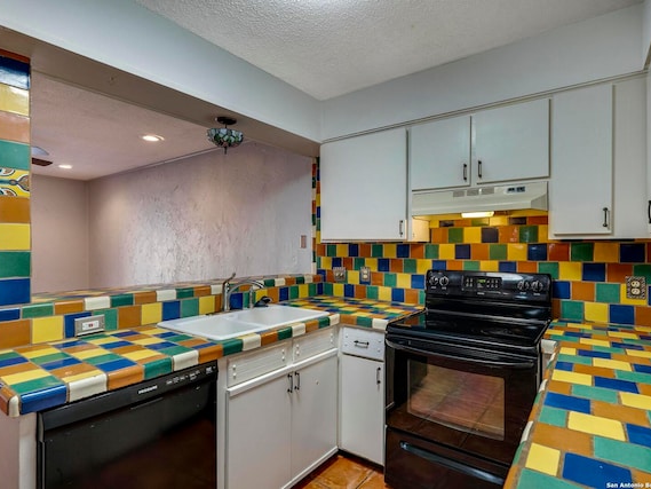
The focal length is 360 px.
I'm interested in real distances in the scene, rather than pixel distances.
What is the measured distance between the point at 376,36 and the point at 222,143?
3.28ft

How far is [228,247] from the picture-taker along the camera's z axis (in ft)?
11.7

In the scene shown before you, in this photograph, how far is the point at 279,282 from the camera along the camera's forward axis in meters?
2.44

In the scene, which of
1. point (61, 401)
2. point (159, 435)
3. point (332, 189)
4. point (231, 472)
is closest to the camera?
point (61, 401)

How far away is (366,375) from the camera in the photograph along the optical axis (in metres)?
1.97

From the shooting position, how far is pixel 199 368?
1.37m

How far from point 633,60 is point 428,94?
922 mm

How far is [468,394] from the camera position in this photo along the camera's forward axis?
5.03 ft

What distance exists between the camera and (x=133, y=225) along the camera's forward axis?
479 centimetres

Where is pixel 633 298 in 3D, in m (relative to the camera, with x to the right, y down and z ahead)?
(1.50, 0.26, 1.68)

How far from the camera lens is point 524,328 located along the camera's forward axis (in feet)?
5.56

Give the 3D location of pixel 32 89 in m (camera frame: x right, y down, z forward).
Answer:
(-1.86, -0.98, 2.35)

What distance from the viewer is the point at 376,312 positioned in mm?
2105

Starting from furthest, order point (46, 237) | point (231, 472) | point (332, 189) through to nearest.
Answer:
point (46, 237) → point (332, 189) → point (231, 472)

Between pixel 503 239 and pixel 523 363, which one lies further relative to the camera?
pixel 503 239

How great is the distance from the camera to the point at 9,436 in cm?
104

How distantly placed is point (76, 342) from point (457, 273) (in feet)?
6.25

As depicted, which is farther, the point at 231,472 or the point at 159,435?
the point at 231,472

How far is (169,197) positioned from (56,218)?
8.08 feet

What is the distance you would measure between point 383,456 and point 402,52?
2145 mm

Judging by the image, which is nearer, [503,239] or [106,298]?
[106,298]

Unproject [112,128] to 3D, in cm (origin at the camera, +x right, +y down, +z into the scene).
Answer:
(-181, -99, 312)

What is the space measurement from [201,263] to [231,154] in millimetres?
1204
